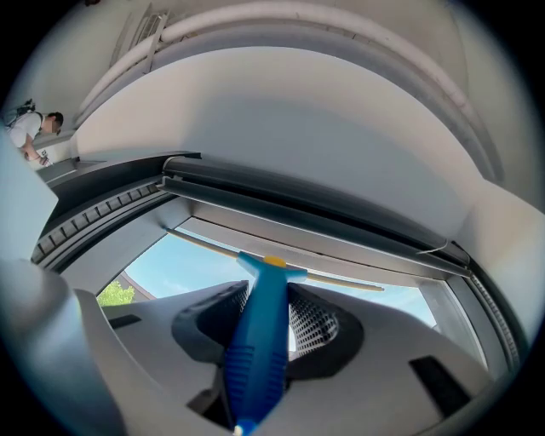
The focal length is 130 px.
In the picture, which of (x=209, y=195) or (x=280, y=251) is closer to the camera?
(x=209, y=195)

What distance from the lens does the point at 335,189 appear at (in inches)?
9.55

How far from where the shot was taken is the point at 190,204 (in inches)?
8.48

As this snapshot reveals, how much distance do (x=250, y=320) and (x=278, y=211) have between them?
0.106 metres

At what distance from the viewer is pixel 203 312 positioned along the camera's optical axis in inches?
2.02

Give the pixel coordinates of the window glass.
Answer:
(197,265)

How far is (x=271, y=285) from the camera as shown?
9.7 centimetres

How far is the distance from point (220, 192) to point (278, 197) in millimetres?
70

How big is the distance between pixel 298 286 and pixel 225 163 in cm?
27.3

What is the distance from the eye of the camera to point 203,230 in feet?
0.809

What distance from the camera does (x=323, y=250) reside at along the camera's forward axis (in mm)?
218

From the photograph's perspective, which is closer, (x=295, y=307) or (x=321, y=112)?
(x=295, y=307)

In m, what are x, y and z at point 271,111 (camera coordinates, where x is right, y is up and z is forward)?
(0.001, 0.201, 0.198)

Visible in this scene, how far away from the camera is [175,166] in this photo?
6.33 inches

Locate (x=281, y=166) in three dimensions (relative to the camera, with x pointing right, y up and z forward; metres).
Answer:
(0.021, 0.106, 0.244)

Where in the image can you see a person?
[30,132]

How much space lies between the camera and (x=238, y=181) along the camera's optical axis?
156 millimetres

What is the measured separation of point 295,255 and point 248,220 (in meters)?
0.111

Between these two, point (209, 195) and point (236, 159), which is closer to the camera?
point (209, 195)
